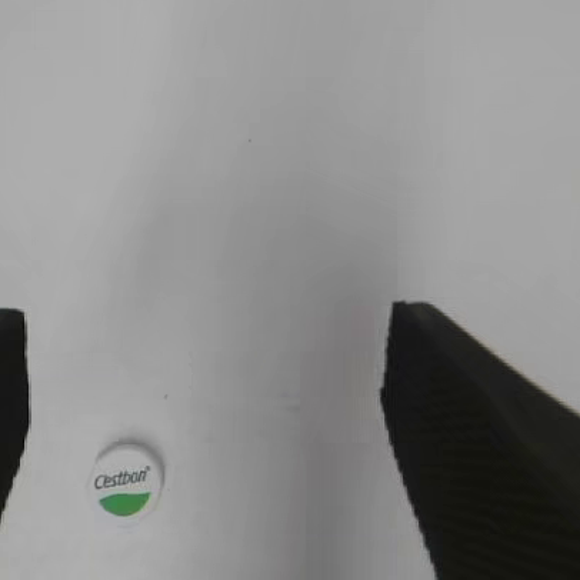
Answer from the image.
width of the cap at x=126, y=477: 0.031 meters
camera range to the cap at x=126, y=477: 0.300 meters
